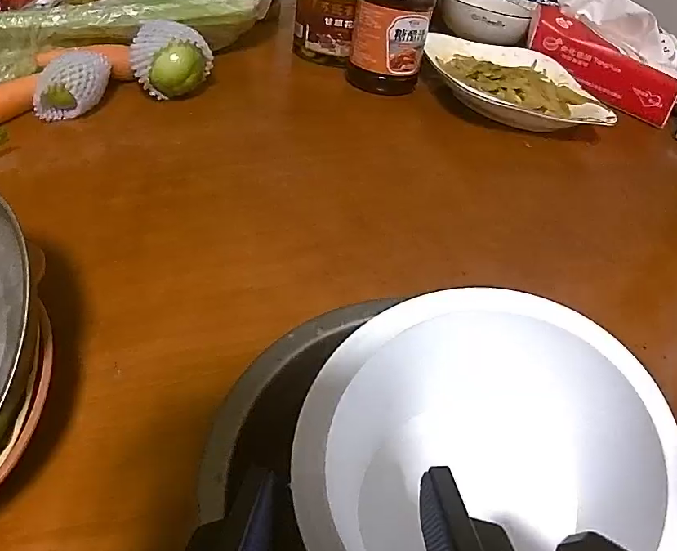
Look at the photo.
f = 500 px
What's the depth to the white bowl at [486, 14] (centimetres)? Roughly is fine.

49 centimeters

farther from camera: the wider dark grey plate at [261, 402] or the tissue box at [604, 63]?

the tissue box

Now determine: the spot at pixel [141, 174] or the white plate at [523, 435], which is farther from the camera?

the spot at pixel [141, 174]

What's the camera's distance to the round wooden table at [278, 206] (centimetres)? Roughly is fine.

28 centimeters

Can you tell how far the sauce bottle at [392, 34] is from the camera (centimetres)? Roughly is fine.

36 centimeters

